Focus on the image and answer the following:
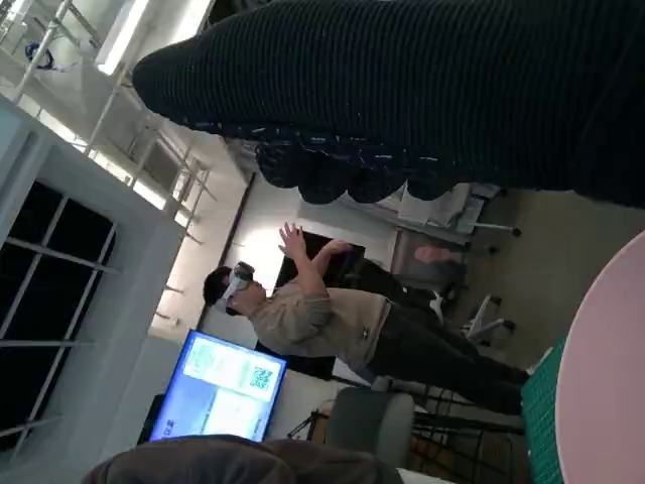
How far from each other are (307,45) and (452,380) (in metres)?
1.490

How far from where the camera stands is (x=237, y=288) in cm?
148.7

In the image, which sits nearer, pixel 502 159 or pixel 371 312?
pixel 502 159

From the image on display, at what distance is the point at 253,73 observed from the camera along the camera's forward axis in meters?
0.088

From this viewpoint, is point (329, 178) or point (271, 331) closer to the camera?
point (329, 178)

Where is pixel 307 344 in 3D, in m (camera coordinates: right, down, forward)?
(-0.047, 0.366, 1.431)

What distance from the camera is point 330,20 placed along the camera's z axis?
0.268 feet

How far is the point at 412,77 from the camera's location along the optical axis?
7.7cm

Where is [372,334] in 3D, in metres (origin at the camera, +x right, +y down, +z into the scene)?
(0.175, 0.321, 1.391)

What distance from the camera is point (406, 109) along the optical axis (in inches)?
3.13

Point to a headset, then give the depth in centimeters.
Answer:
(240, 277), 147.7 centimeters

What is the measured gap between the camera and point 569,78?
0.216 feet

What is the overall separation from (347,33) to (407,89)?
0.054 ft

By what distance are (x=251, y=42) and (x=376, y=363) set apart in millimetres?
1412

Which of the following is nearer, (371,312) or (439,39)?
(439,39)

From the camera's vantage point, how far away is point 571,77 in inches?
2.58

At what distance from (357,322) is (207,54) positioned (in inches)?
53.60

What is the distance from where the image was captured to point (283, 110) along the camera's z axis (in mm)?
89
